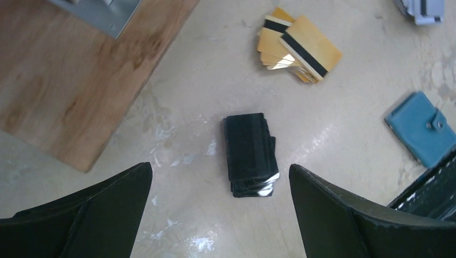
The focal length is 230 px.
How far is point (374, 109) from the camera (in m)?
0.373
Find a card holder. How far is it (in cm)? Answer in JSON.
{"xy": [415, 121], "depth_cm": 36.5}
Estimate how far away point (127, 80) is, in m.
0.308
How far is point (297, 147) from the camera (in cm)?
35.3
